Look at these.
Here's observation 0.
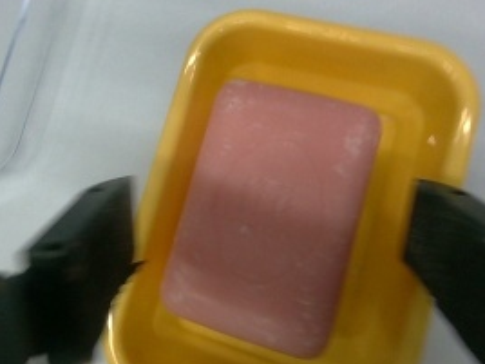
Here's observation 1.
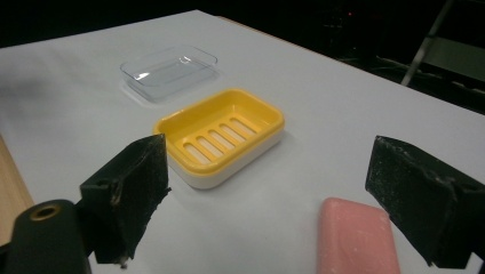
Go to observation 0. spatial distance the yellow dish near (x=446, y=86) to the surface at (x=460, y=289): 70 millimetres
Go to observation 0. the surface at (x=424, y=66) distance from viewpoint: 124 millimetres
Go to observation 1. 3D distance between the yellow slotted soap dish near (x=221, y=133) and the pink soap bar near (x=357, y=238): 172 millimetres
